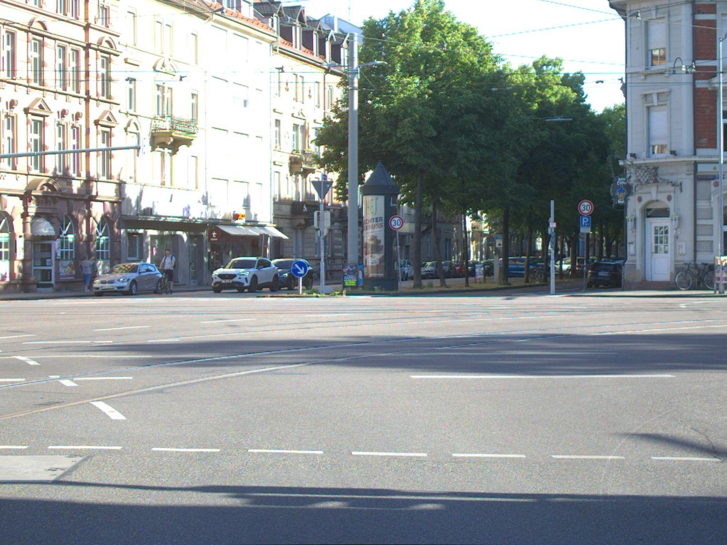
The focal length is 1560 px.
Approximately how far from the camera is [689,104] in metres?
58.1

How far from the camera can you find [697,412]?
13.8 m

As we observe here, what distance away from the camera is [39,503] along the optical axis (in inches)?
337

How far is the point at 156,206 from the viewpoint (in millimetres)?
78722

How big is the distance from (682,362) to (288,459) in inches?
381

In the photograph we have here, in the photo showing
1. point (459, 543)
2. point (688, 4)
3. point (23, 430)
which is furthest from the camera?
point (688, 4)

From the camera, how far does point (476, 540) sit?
311 inches

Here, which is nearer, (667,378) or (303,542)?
(303,542)

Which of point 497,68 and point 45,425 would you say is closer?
point 45,425

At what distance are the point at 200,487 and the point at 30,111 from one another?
59704mm

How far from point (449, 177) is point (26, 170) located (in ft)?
65.1

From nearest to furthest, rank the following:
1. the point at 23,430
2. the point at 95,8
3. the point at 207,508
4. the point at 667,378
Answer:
the point at 207,508, the point at 23,430, the point at 667,378, the point at 95,8

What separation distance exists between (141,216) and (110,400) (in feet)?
207

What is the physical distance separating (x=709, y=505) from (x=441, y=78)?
59417 mm

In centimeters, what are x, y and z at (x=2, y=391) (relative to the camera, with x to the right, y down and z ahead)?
(-355, 116, 1525)

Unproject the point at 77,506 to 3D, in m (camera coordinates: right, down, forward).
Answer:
(-1.58, 1.28, 8.59)

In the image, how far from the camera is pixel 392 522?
8.38m

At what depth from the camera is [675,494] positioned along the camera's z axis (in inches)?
374

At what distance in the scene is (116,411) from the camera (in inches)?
524

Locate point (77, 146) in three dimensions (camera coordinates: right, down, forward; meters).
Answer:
(-13.18, -5.76, 71.51)

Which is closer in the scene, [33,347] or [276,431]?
[276,431]

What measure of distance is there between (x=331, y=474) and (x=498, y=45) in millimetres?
61015

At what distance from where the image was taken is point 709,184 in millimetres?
57556
